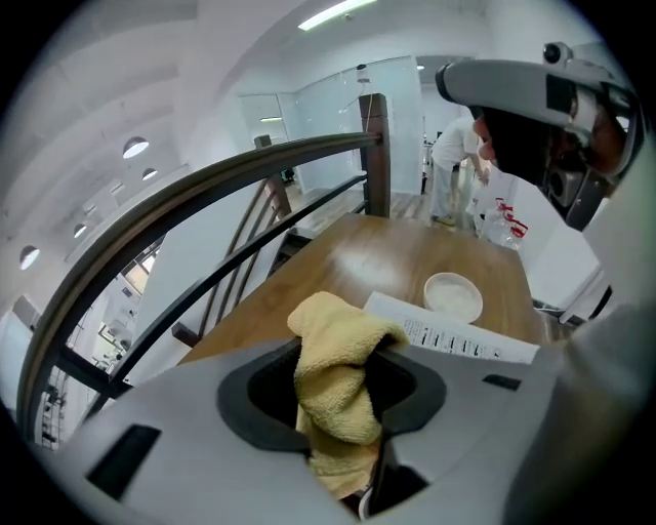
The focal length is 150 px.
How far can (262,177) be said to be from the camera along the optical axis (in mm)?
368

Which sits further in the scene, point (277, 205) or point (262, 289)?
point (277, 205)

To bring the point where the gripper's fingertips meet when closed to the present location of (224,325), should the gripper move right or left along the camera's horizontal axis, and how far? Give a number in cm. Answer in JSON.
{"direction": "left", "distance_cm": 23.5}

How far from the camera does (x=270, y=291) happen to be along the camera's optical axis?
0.35 meters

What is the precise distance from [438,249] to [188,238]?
1968 mm

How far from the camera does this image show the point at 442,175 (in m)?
1.38

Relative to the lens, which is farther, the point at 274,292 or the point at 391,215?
the point at 391,215

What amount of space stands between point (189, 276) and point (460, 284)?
2043 millimetres

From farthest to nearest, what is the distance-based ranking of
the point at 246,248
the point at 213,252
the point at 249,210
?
the point at 249,210 > the point at 213,252 > the point at 246,248

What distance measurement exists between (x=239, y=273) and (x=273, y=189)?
1174 millimetres

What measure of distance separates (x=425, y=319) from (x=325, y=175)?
3700 millimetres

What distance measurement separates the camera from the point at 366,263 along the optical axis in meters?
0.36

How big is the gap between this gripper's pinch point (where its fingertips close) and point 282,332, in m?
0.19

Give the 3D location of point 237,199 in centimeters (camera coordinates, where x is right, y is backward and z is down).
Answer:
(-104.8, -156.8, -72.8)

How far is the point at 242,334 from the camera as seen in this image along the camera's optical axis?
269mm

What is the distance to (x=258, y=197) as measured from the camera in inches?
69.01

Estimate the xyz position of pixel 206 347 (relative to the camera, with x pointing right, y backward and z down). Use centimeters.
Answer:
(-25.6, -25.2, 17.9)

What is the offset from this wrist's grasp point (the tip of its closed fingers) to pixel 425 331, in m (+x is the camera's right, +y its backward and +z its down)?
(0.098, -0.034, 0.022)

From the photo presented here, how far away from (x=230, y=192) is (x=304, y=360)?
15.36 inches

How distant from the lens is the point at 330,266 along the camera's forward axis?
37.6cm

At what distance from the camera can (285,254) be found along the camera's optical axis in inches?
82.77

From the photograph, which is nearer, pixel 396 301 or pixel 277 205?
pixel 396 301

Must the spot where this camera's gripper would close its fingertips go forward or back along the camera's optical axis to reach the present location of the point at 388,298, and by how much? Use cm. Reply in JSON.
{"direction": "forward", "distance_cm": 7.8}

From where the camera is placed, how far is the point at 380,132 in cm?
78.7

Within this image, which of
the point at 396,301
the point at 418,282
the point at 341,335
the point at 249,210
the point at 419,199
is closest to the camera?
the point at 341,335

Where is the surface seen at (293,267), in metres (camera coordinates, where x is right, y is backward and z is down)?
(-0.090, -0.397, 0.012)

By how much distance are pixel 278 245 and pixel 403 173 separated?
98.08 inches
